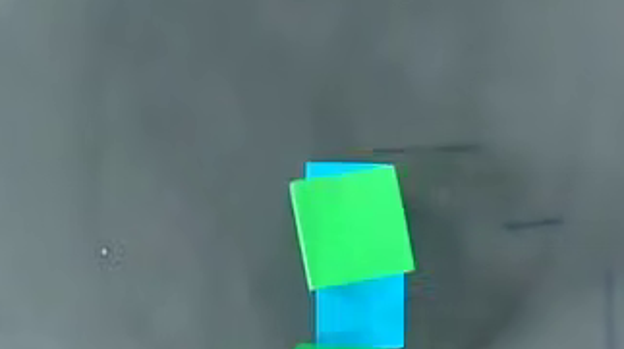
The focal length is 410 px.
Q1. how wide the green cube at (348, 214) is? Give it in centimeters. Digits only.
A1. 2.9

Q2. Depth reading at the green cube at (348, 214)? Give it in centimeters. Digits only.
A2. 10.9

